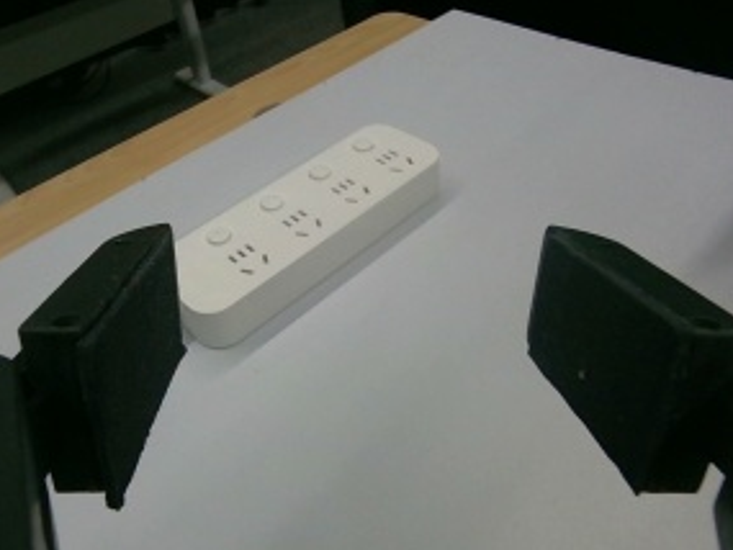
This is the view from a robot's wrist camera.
How much is the distance from the surface at (124, 301) to the surface at (50, 114) in cm? Tell me briefly.
I get 235.2 centimeters.
What distance is there between the surface at (430, 232) and the surface at (65, 456) in cm? Tell me briefly.
31.8 centimeters or so.
Compare the depth of the surface at (3, 14) and the surface at (50, 114). Which is farther? Tell me briefly.
Looks like the surface at (50, 114).
From this vantage point, how far off is the surface at (430, 232) in cm? Tell me briefly.
It's 37.7 centimeters away.
Do you think the surface at (294, 294) or the surface at (65, 456) is closer to the camera? Tell me briefly.
The surface at (65, 456), it seems.
I want to know how far the surface at (124, 301) is from the camera. [cm] Tell me briefly.
I'd estimate 8.1 centimeters.
Tell me the distance from the viewpoint to the surface at (83, 178). [cm] Tell me briefly.
47.6 centimeters.
